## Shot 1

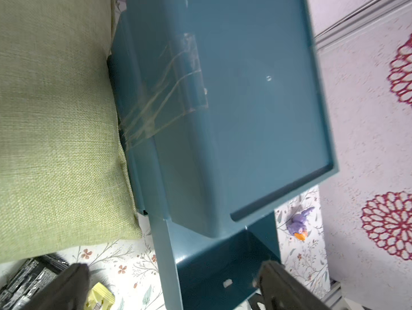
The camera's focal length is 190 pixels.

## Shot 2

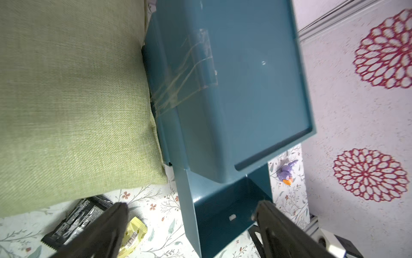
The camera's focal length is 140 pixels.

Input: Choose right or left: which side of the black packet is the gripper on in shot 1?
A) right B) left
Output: A) right
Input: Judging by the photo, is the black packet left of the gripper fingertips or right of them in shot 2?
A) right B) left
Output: B) left
